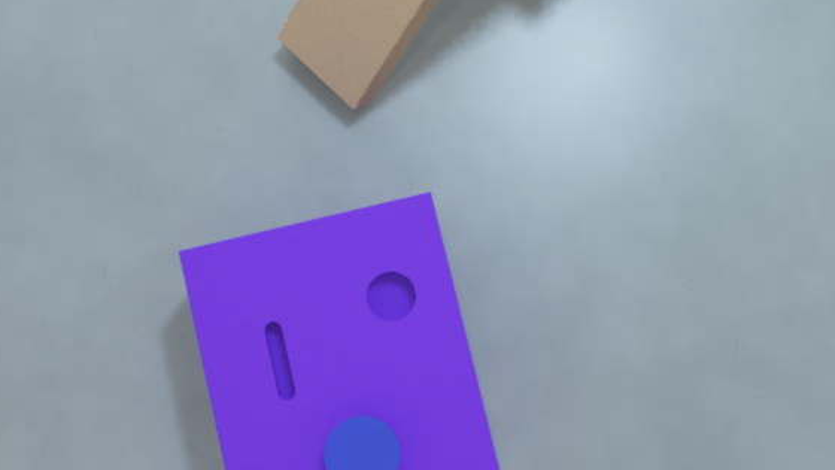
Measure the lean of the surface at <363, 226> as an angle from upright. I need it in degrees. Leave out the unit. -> 90
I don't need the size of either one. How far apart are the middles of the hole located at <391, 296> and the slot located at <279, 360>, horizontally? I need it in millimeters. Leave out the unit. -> 49
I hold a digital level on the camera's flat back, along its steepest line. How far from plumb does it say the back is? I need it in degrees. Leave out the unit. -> 79
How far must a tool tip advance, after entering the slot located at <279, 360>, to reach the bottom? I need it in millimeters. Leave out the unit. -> 7
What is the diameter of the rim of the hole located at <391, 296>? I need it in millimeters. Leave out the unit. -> 19
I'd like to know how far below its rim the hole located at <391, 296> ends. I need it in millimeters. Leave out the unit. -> 7
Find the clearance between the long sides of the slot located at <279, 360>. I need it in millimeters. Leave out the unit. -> 7
